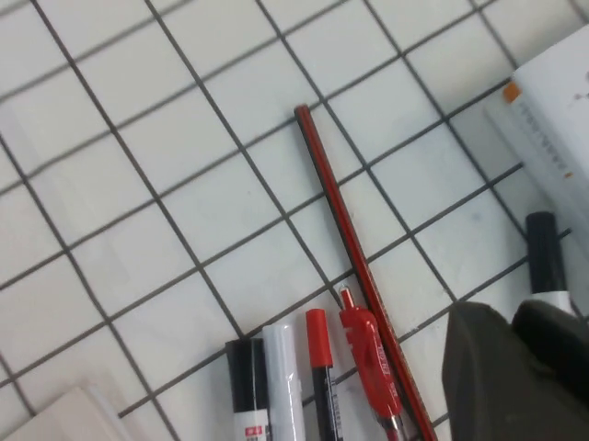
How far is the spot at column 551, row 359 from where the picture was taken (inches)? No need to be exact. 3 in
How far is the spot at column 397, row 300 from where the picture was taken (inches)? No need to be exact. 10 in
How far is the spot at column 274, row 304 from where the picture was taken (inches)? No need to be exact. 10 in
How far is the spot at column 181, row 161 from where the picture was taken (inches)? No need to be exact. 11 in
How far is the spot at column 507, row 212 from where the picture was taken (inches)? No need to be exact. 11 in
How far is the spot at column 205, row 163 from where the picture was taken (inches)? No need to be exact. 11 in
